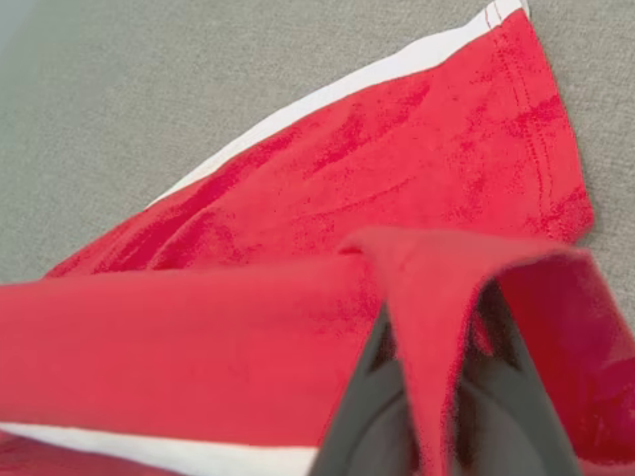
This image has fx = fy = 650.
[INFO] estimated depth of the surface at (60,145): 495 mm
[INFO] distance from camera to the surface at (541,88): 249 mm
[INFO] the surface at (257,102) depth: 370 mm
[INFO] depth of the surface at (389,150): 279 mm
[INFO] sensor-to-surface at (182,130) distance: 405 mm
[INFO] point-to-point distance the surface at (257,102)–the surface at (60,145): 195 mm
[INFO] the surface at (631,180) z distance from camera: 219 mm
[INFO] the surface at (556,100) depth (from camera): 244 mm
